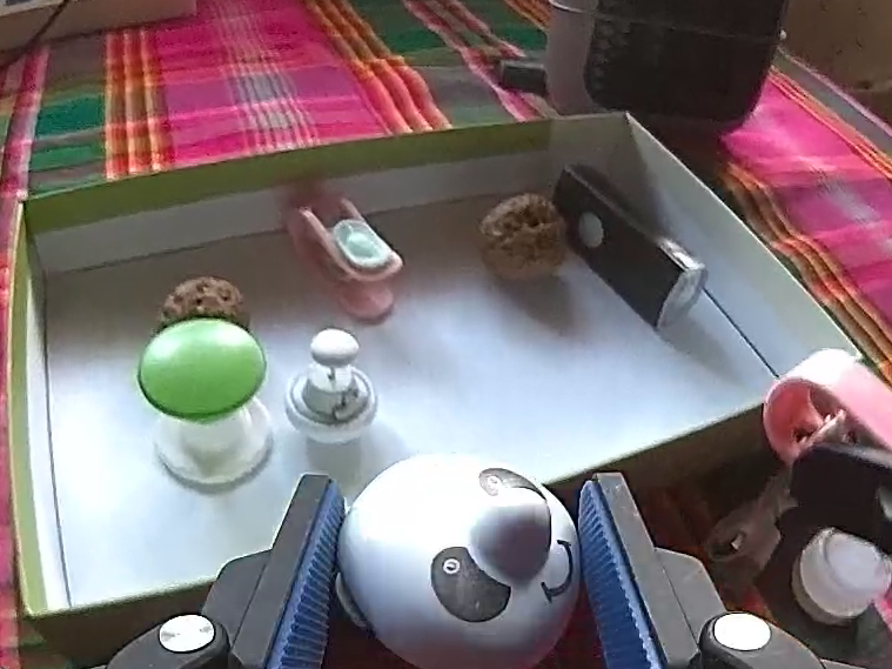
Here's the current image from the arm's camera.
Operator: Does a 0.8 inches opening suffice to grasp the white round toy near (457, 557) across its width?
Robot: No.
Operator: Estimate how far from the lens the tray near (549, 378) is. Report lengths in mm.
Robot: 231 millimeters.
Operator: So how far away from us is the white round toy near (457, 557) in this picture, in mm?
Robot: 104 millimeters.
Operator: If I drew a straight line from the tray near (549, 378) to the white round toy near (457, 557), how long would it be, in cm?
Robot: 13.1 centimeters.
